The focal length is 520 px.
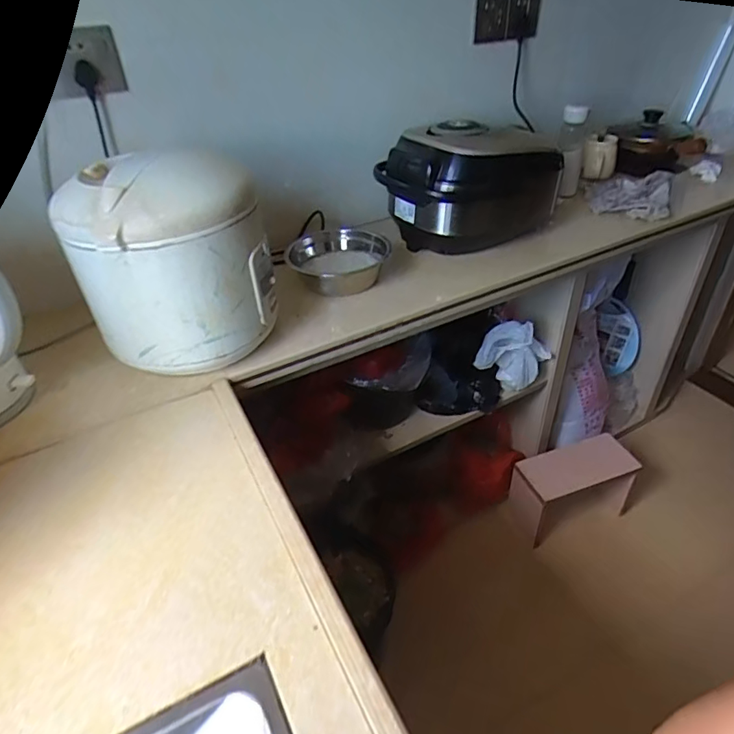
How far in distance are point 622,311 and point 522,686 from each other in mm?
1035

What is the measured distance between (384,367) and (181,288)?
20.33 inches

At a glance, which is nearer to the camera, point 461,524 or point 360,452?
point 360,452

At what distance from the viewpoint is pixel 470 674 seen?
1227 mm

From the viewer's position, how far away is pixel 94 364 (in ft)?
2.545

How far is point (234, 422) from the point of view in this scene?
689 millimetres

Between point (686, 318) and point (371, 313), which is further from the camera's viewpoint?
point (686, 318)

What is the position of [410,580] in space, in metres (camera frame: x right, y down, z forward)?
(0.112, 0.549, 1.327)

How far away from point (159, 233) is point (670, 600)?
1400 mm

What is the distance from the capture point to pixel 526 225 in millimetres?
1030

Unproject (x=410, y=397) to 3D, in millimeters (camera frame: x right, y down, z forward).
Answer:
(100, 72, 1199)

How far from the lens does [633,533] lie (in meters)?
1.351

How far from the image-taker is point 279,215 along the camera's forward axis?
3.723 feet

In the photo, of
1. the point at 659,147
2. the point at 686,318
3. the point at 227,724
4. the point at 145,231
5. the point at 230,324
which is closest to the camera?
the point at 227,724

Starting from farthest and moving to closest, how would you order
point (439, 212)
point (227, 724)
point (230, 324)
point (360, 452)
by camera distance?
point (360, 452)
point (439, 212)
point (230, 324)
point (227, 724)

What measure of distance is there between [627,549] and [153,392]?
1.220m

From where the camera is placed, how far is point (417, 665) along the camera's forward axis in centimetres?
124.0

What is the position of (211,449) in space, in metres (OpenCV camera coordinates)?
(-0.200, 0.105, 0.661)

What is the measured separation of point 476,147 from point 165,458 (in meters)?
0.701

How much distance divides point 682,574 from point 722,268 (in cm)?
87.7

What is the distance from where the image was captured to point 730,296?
1655 mm

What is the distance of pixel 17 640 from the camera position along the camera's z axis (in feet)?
1.594

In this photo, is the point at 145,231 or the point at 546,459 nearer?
the point at 145,231
